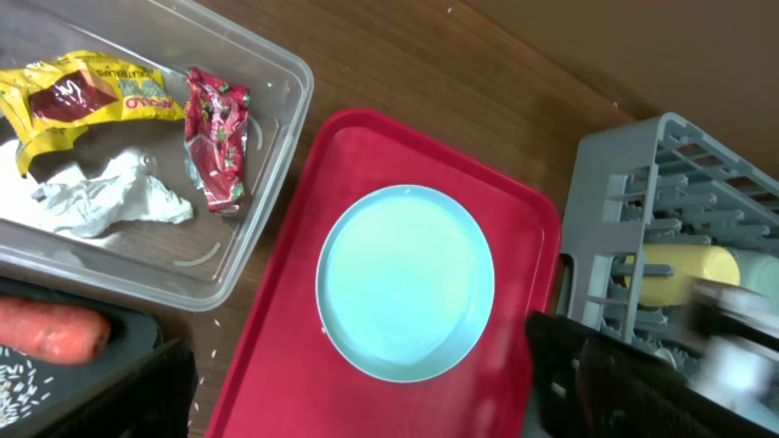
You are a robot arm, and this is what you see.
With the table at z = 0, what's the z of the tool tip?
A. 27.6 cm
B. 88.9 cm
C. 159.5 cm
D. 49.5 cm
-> A. 27.6 cm
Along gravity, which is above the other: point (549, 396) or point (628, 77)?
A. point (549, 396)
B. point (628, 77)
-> A. point (549, 396)
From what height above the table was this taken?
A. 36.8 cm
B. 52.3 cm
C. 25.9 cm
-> A. 36.8 cm
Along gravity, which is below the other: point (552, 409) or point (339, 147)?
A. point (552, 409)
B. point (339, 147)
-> B. point (339, 147)
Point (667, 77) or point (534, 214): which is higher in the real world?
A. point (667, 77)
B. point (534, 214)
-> A. point (667, 77)
